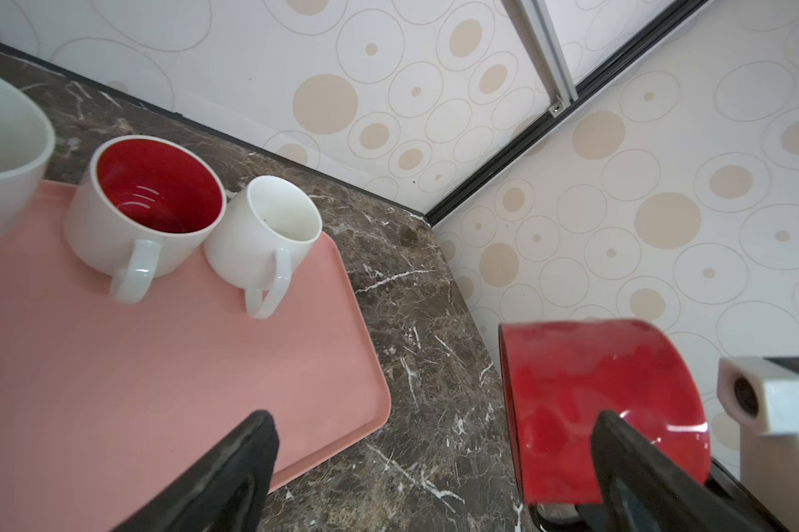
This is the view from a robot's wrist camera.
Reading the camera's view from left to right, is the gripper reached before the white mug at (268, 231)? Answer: No
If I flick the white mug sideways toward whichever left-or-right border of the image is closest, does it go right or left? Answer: Left
